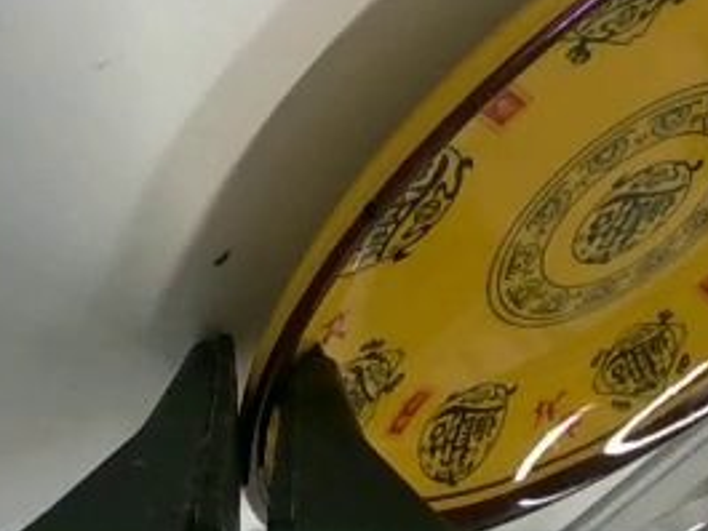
The distance from the camera to the amber-yellow plate at [687, 177] comes out to 16.1 centimeters.
Of point [89, 246] and point [583, 236], the one nearer the lens is point [89, 246].
The depth of point [541, 44] is 10.6 centimeters.
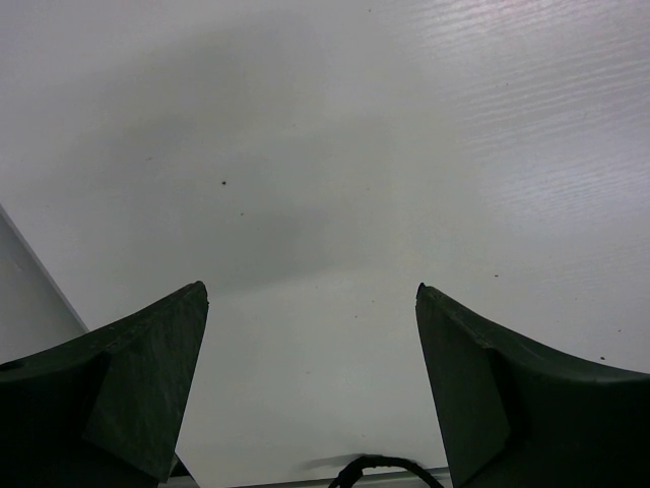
The distance from the camera to the white table at [335, 153] comes out to 24.6 centimeters.
Of point [408, 447] and point [491, 345], the one nearer the lens is point [491, 345].
The depth of point [495, 181] is 24.4 centimeters.
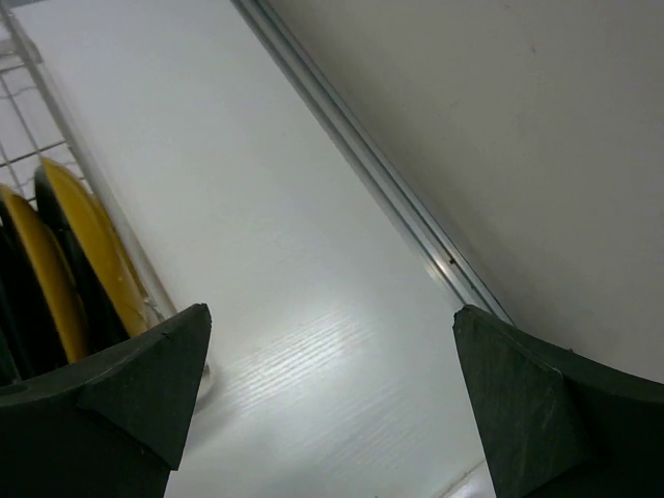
The distance from the camera to the metal rail at [415, 228] comes out to 44.8 centimeters.
Of point [155, 206] and the side wall at [518, 104], the one nearer the lens is the side wall at [518, 104].
The depth of point [407, 464] is 34.7 centimeters.
